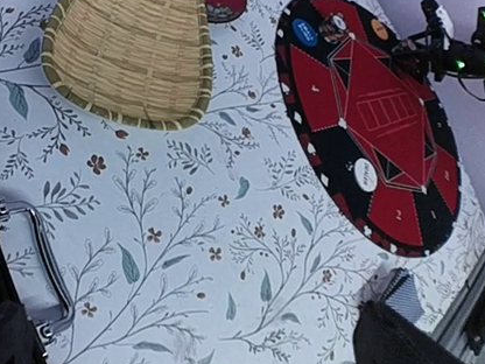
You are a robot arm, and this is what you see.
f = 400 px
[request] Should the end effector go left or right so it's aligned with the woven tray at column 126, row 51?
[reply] left
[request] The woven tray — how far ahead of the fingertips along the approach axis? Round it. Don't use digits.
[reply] thirty-two centimetres
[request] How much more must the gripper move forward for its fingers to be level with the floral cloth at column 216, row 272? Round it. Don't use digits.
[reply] twenty centimetres
